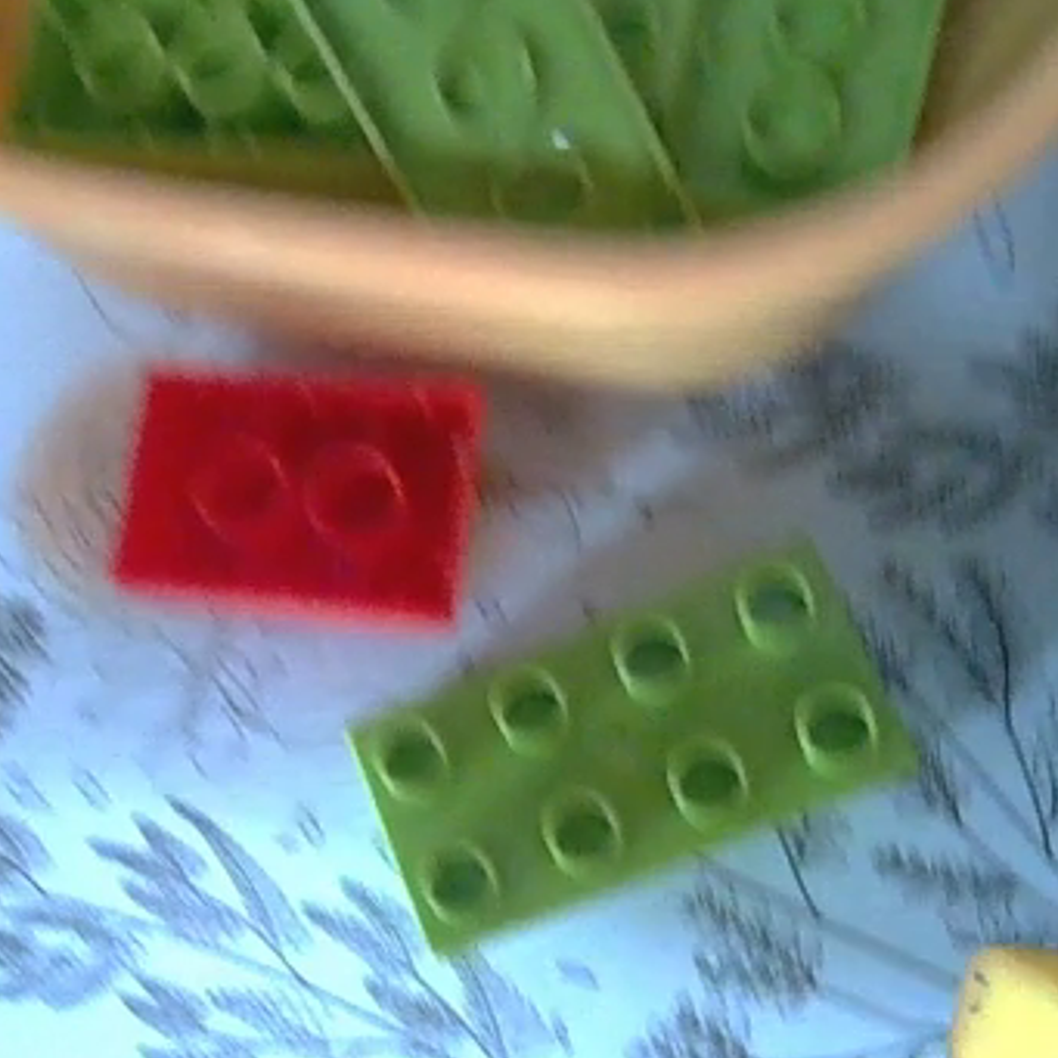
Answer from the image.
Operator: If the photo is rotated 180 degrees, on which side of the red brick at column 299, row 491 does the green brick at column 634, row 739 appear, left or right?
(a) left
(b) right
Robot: a
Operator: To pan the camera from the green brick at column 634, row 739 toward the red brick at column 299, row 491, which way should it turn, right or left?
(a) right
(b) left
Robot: b
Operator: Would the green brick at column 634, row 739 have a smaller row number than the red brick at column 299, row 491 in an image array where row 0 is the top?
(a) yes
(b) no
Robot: b
